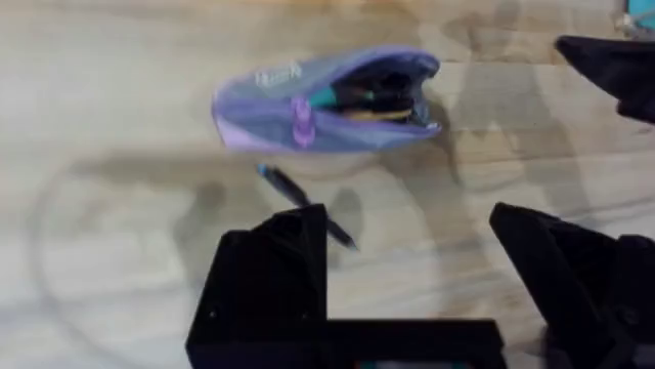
Question: Say the depth of the spot at x=120, y=151. Reply in plain English.
Answer: Roughly 346 millimeters from the viewpoint.

Question: From the camera's point of view, is the spot at x=35, y=170 or the spot at x=428, y=85 farther away? Reply in plain English.
Answer: I'd go with the spot at x=428, y=85.

Question: Range to the spot at x=356, y=173? Reply in plain English.
Answer: The camera is 434 millimeters from the spot at x=356, y=173.

Question: whats closer to the camera the spot at x=76, y=213 or the spot at x=650, y=210
Reply in plain English.
Answer: Pretty sure it's the spot at x=76, y=213.

Question: What's the distance to the spot at x=408, y=181 from the camera position? Reply in plain English.
Answer: Around 459 millimeters.

Question: What's the 3D distance the spot at x=356, y=173 to the spot at x=120, y=151? Reply in plain English.
Answer: About 244 millimeters, straight-line.

Question: The spot at x=650, y=210 and the spot at x=408, y=181: distance? Reply in plain English.
Answer: I'd say 482 millimeters.

